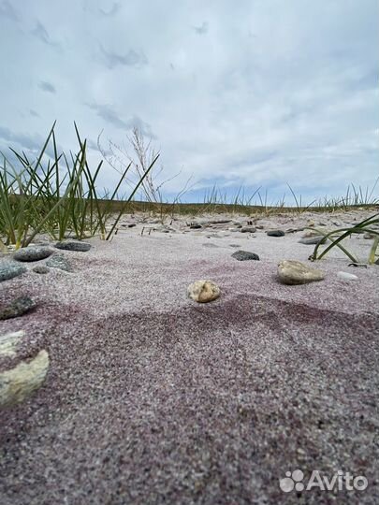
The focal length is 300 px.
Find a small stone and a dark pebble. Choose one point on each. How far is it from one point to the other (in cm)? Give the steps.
Small stone: at (298, 273), depth ~ 27.7 cm
Dark pebble: at (73, 246), depth ~ 40.6 cm
Difference in the image plane ~ 25.5 cm
Depth difference = 40.6 - 27.7 = 12.9 cm
Distance = sqrt(difference in the image plane**2 + depth difference**2) = sqrt(25.5**2 + 12.9**2) = 28.6 cm
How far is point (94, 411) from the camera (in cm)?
15.7
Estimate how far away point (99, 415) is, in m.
0.155
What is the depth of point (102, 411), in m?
0.157
